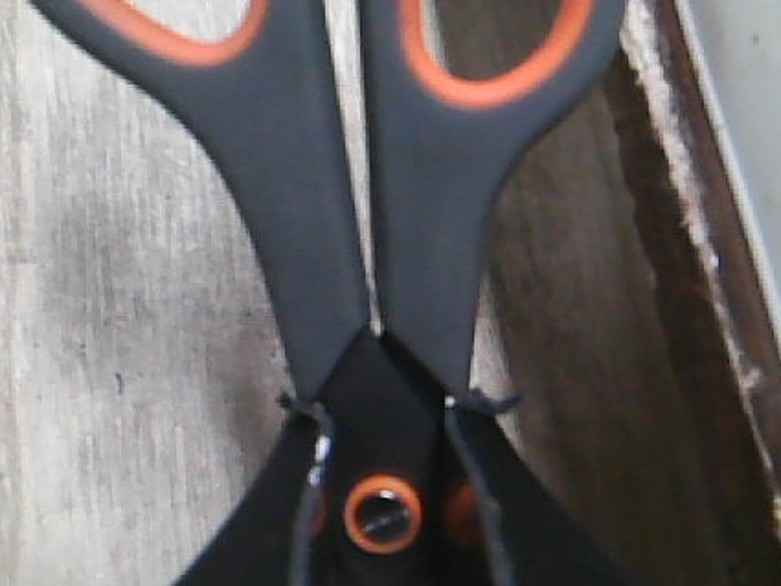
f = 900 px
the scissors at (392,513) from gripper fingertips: 0.010 m
